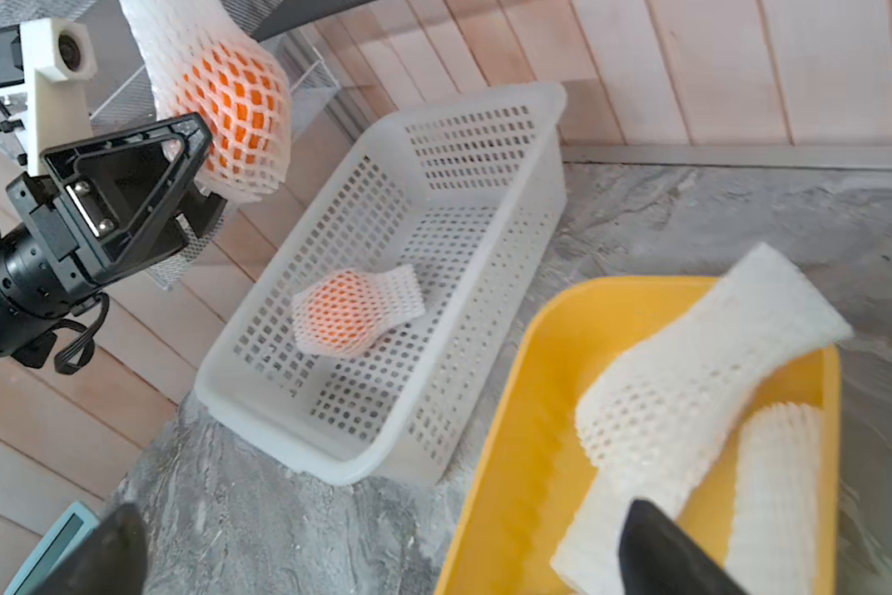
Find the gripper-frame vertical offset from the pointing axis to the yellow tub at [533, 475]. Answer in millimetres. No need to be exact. Move 204 mm down.
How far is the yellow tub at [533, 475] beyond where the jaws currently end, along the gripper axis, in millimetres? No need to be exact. About 184 mm along the axis.
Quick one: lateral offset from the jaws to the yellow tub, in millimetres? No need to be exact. 89 mm right, more or less.
